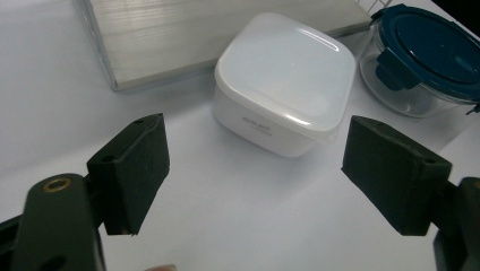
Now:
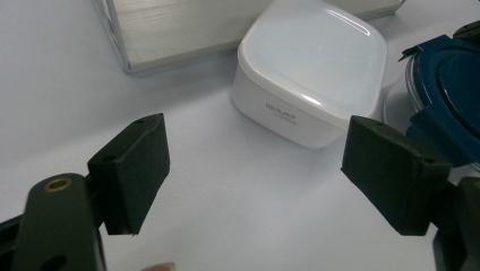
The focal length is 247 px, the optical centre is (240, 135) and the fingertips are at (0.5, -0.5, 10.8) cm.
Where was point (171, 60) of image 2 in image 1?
[156, 78]
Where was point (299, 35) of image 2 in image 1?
[272, 53]
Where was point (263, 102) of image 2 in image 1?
[240, 115]
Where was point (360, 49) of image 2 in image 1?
[329, 64]
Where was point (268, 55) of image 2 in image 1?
[243, 73]
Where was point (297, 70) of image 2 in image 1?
[269, 86]
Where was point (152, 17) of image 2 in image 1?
[138, 38]
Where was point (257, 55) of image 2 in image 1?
[233, 74]
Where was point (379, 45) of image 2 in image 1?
[348, 60]
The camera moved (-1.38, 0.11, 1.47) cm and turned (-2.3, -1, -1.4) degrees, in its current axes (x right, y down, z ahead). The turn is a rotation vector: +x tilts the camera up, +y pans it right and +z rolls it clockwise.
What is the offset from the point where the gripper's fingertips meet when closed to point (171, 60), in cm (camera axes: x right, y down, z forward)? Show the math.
In image 1: (156, 78)
Lens distortion: small
Without the rotation = (156, 78) rotated by (2.3, 1, 1.4) degrees = (161, 66)
Shift in x = 161 − 171 = -10 px
Pixels from centre = 161 − 240 = -79 px
Depth = (focal length × move right − pixels from centre × move ahead) ÷ shift = (247 × (-1.38) − (-79) × 1.47) ÷ (-10) = (-340.86 − (-116.13)) ÷ (-10) = -224.73 ÷ (-10) = 22.5 cm
Right of the camera = (x − centre x) × depth ÷ focal length = (171 − 240) × 22.5 ÷ 247 = -6.3 cm
Down from the camera = (y − centre y) × depth ÷ focal length = (60 − 135) × 22.5 ÷ 247 = -6.8 cm
From the fingertips = (right, down, depth) − fingertips = (-6.3, -6.8, 22.5) − (0.5, -0.5, 10.8) = (-6.8, -6.3, 11.7) cm
Is that point where the fingertips would close? no
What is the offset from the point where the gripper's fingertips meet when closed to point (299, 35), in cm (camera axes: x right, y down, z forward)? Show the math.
In image 1: (272, 53)
Lens distortion: small
Without the rotation = (272, 53) rotated by (2.3, 1, 1.4) degrees = (279, 42)
Shift in x = 279 − 299 = -20 px
Pixels from centre = 279 − 240 = 39 px
Depth = (focal length × move right − pixels from centre × move ahead) ÷ shift = (247 × (-1.38) − 39 × 1.47) ÷ (-20) = (-340.86 − 57.33) ÷ (-20) = -398.19 ÷ (-20) = 19.9 cm
Right of the camera ≈ 4.8 cm
Down from the camera ≈ -8.2 cm
From the fingertips = (right, down, depth) − fingertips = (4.8, -8.2, 19.9) − (0.5, -0.5, 10.8) = (4.3, -7.7, 9.1) cm
Is that point where the fingertips would close? no
